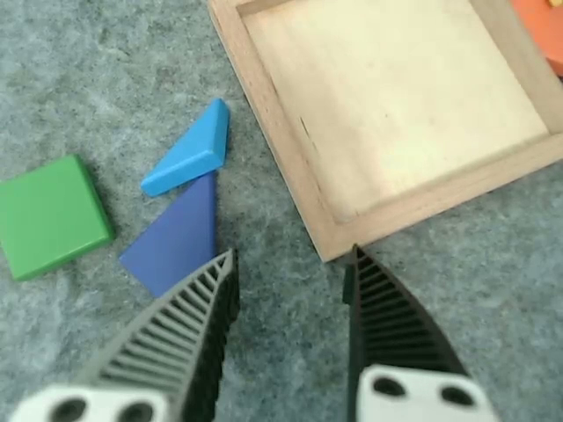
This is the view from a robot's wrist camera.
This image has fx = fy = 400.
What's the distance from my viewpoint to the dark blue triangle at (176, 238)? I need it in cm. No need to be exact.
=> I'd estimate 15cm.
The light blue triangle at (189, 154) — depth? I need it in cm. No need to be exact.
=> Approximately 15cm.
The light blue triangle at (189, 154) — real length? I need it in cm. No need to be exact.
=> Best guess, 4cm.
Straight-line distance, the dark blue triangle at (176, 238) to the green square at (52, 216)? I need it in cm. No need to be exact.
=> About 4cm, straight-line.
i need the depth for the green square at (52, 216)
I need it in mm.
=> Its depth is about 145mm.
